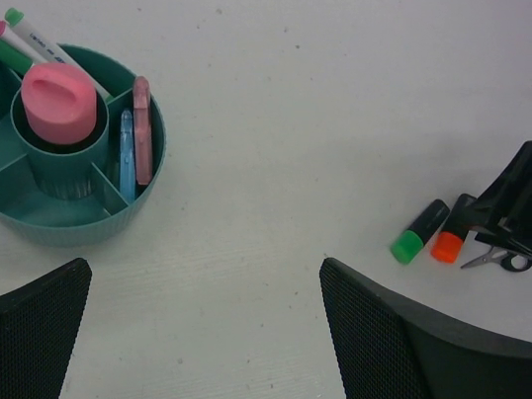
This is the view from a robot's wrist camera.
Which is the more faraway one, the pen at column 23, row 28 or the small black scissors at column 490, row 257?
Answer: the small black scissors
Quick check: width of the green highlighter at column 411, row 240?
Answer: approx. 0.027 m
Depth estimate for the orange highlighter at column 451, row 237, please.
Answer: approx. 0.448 m
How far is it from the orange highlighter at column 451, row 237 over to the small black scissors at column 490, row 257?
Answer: approx. 0.083 m
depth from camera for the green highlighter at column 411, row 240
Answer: approx. 0.436 m
